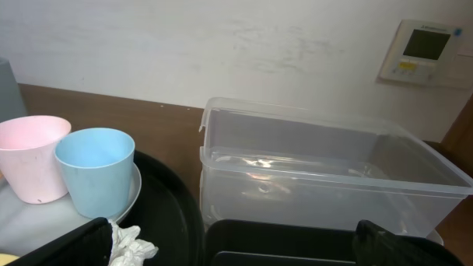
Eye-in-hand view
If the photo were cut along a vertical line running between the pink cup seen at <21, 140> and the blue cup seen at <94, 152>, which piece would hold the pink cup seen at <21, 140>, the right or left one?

left

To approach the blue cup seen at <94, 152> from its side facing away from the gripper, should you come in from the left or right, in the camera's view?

left

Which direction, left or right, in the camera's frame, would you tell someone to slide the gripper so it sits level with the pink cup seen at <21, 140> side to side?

left

